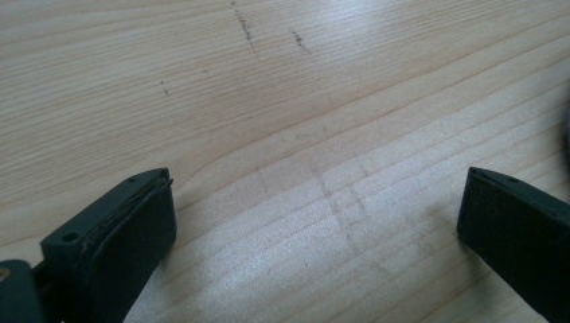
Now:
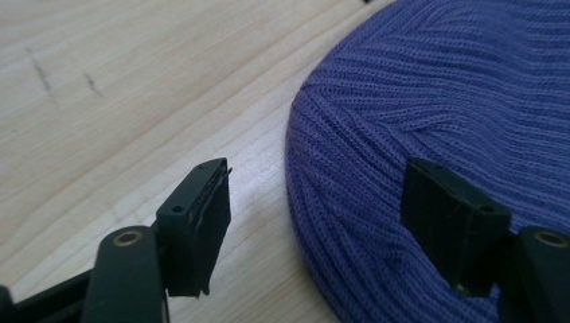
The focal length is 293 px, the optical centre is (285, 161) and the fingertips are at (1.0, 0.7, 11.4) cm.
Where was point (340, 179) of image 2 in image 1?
out of view
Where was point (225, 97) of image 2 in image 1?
[461, 77]
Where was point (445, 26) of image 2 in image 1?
out of view
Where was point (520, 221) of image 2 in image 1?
out of view
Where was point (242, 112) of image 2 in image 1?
[485, 96]
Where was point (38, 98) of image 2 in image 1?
[237, 45]
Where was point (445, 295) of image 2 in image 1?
out of view
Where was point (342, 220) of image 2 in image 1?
out of view
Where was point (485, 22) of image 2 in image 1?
out of view
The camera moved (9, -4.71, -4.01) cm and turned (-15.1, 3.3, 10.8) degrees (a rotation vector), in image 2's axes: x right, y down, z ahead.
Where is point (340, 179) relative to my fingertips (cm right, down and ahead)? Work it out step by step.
Match in image 1: out of view, so can't triangulate
Depth ≈ 13.8 cm
Right of the camera = (x - centre x) × depth / focal length = (340 - 285) × 13.8 / 293 = 2.6 cm
Down from the camera = (y - centre y) × depth / focal length = (179 - 161) × 13.8 / 293 = 0.8 cm
Offset = (right, down, depth) - fingertips = (2.6, 0.8, 13.8) - (1.0, 0.7, 11.4) = (1.6, 0.1, 2.4) cm
Between the fingers? no
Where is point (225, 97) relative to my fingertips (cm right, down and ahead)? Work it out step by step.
Match in image 1: (461, 77)
Lens distortion: small
Without the rotation = (461, 77) rotated by (15.1, -3.3, -10.8) degrees = (433, -46)
Parallax in x = 433 - 225 = 208 px
Pixels from centre = 433 - 285 = 148 px
Depth = (focal length × move right - pixels from centre × move ahead) / parallax = (293 × 9 - 148 × (-4.01)) / 208 = (2637 - (-593.48)) / 208 = 3230.48 / 208 = 15.5 cm
Right of the camera = (x - centre x) × depth / focal length = (225 - 285) × 15.5 / 293 = -3.2 cm
Down from the camera = (y - centre y) × depth / focal length = (97 - 161) × 15.5 / 293 = -3.4 cm
Offset = (right, down, depth) - fingertips = (-3.2, -3.4, 15.5) - (1.0, 0.7, 11.4) = (-4.2, -4.1, 4.1) cm
Between the fingers? no
